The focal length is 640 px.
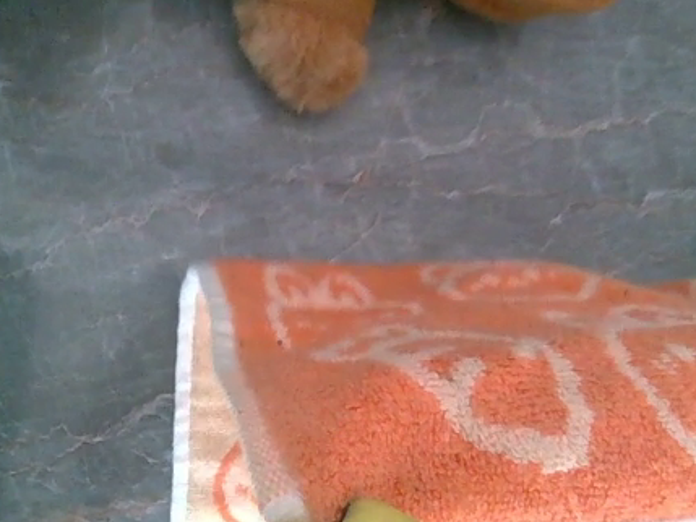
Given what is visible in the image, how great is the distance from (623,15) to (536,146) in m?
0.081

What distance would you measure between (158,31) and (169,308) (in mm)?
108

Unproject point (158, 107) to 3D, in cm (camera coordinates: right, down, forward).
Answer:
(-7.4, -6.0, 25.0)

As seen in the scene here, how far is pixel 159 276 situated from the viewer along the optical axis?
9.70 inches

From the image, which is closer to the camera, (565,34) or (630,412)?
(630,412)

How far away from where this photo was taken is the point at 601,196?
1.002 ft

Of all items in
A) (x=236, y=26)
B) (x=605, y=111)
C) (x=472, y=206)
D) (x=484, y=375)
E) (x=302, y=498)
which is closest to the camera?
(x=302, y=498)

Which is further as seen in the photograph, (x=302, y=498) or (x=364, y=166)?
(x=364, y=166)

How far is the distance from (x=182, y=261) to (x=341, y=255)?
6.5 cm

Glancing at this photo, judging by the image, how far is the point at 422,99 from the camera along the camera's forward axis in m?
0.282

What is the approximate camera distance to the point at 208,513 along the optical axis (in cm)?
24.3

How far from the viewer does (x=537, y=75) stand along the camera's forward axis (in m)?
0.299

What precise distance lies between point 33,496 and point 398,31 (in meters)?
0.239

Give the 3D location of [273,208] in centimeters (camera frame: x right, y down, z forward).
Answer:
(-3.1, -2.1, 26.1)

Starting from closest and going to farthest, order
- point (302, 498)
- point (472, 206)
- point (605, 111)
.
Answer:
point (302, 498), point (472, 206), point (605, 111)

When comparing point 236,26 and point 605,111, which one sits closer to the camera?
point 236,26

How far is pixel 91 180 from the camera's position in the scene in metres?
0.242

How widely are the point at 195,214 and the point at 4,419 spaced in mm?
105

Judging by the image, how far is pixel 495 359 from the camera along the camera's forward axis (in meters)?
0.123

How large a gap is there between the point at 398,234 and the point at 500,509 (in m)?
0.180

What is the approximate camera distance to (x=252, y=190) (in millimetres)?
259

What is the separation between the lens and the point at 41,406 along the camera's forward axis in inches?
9.10

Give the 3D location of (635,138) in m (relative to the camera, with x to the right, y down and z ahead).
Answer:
(0.136, -0.058, 0.313)
